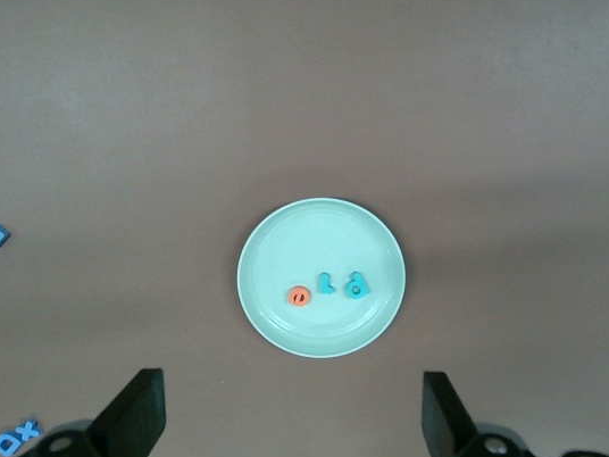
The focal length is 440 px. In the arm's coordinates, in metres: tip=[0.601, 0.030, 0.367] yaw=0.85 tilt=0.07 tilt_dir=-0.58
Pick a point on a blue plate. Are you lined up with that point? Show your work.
Blue plate: at (327, 248)
Spot straight below the gripper: (311, 216)
Error right in the image ≈ 0.019 m
Error up in the image ≈ -0.040 m
Image right, in the arm's axes = (cos(yaw), sin(yaw)) = (cos(0.85), sin(0.85)) = (0.660, 0.751)
Image up, in the arm's axes = (-sin(yaw), cos(yaw)) = (-0.751, 0.660)
Move = error right · image right + error up · image up = 0.019 · (0.660, 0.751) + (-0.040) · (-0.751, 0.660) = (0.043, -0.012) m
Goal = tip + move = (0.601, 0.030) + (0.043, -0.012) = (0.644, 0.018) m
Distance to move = √(0.043² + (-0.012)²) = 0.045 m
Lined up (within 0.02 m)? 0.045 ≥ 0.02, so no
